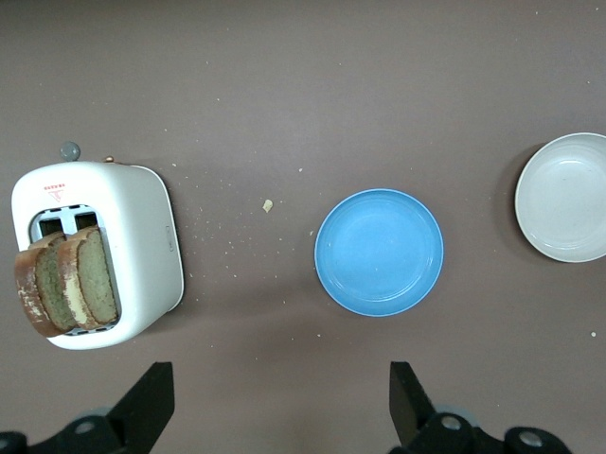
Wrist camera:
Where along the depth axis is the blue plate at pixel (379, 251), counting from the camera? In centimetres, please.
Looks like 57.9 centimetres.
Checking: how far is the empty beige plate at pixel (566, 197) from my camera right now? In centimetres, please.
That's 57.0 centimetres.
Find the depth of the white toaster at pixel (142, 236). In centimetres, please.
It's about 45.2 centimetres away.
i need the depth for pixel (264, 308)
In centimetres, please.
It's roughly 59.2 centimetres from the lens.
